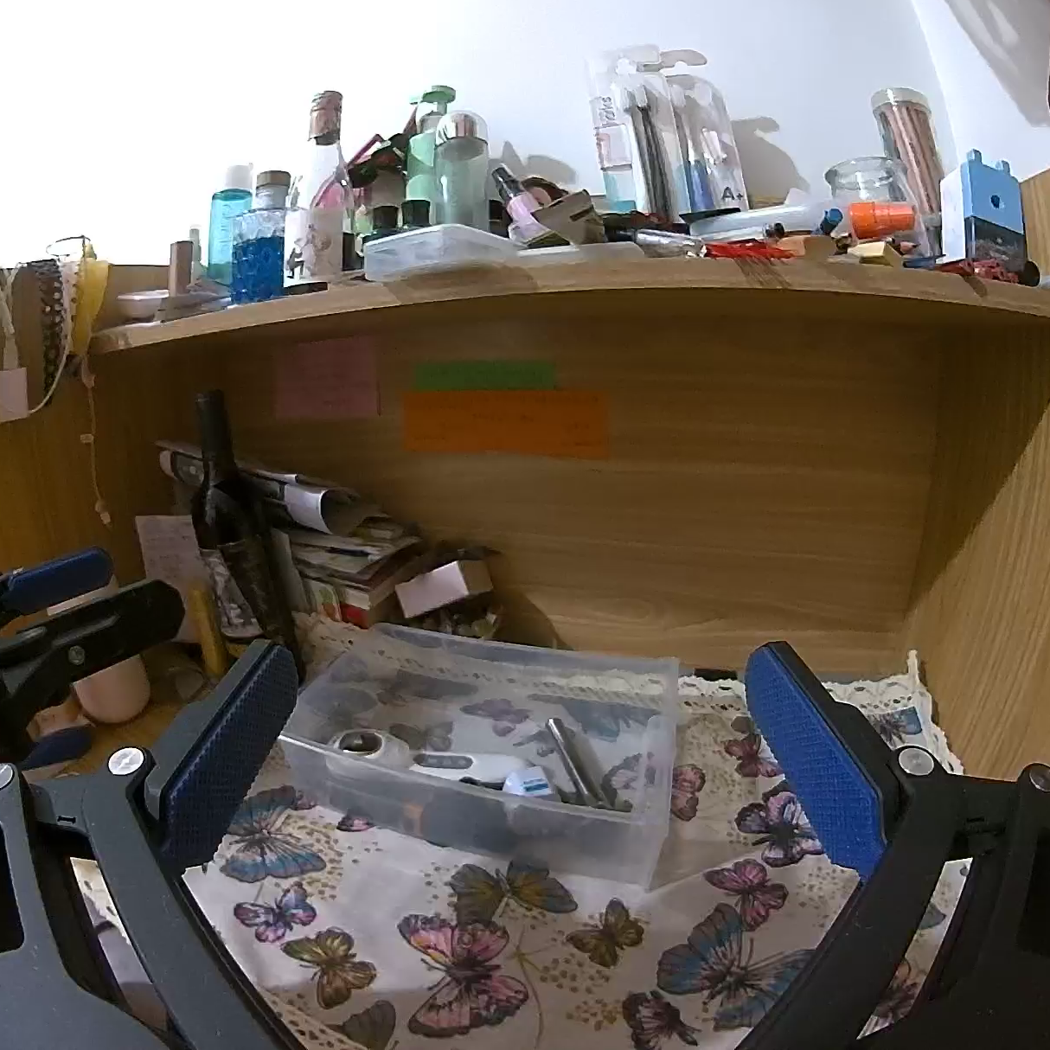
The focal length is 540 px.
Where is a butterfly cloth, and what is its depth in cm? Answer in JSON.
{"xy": [377, 938], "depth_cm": 22.0}
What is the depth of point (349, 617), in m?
0.485
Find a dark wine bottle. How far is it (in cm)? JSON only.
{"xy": [228, 516], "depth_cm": 41.3}
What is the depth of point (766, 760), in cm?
34.9
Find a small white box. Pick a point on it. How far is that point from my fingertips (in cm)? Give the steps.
Where the fingertips would meet: pixel (525, 647), depth ≈ 12.9 cm
Small white box: pixel (449, 583), depth ≈ 48.6 cm
Ahead = object depth - fingertip depth = 48.6 - 12.9 = 35.7 cm
Right of the fingertips ≈ -6.7 cm
Down from the fingertips ≈ 4.0 cm
Distance = √(ahead² + right² + down²) = √(35.7² + (-6.7)² + 4.0²) = 36.5 cm
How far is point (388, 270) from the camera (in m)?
0.252
